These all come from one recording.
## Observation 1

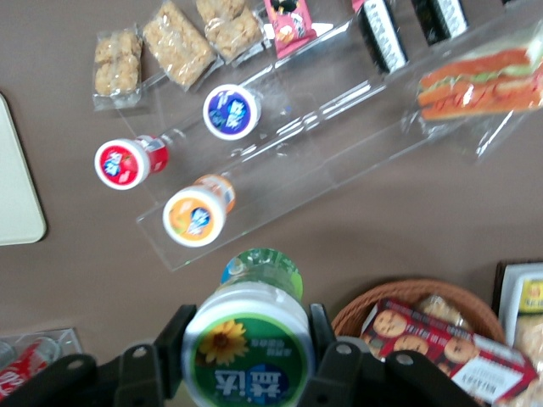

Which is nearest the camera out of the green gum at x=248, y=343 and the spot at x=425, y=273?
the green gum at x=248, y=343
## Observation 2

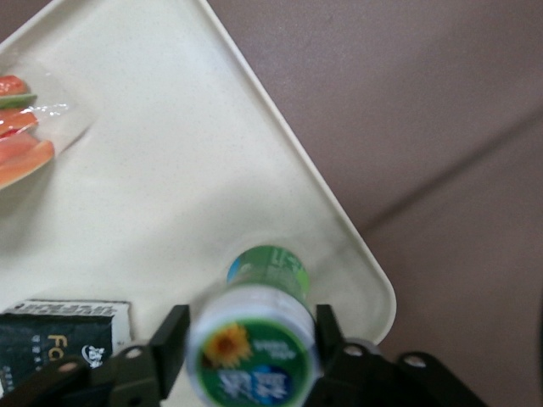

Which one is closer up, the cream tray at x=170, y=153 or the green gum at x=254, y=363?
the green gum
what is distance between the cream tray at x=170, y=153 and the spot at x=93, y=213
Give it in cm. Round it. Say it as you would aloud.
six centimetres
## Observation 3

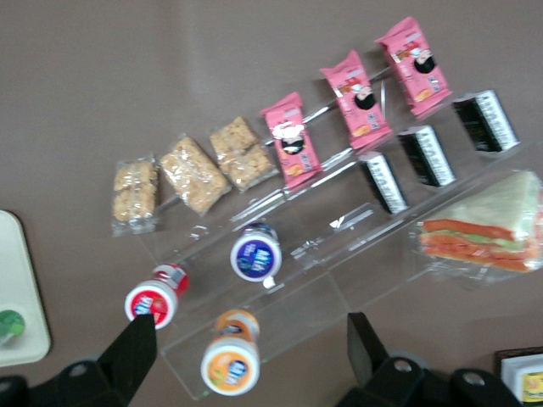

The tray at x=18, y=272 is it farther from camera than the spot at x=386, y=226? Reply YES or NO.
YES
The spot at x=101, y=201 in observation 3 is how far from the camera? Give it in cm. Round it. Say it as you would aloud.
fifty-three centimetres
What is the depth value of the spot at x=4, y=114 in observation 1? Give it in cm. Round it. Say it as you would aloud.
fifty-two centimetres
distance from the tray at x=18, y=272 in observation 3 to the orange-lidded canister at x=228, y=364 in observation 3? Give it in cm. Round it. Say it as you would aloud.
forty-four centimetres
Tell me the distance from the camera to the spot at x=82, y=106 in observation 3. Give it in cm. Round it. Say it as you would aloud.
fifty-one centimetres
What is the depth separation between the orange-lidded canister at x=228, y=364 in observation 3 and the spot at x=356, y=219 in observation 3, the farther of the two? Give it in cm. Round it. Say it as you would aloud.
twenty-two centimetres
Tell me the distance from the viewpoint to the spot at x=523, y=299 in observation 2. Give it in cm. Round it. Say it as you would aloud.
twenty-one centimetres
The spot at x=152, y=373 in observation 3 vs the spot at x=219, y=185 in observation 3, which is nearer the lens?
the spot at x=219, y=185 in observation 3
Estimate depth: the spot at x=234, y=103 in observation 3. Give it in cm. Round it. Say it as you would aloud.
fifty-one centimetres
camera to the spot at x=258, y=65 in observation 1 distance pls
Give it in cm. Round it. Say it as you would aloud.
forty-seven centimetres
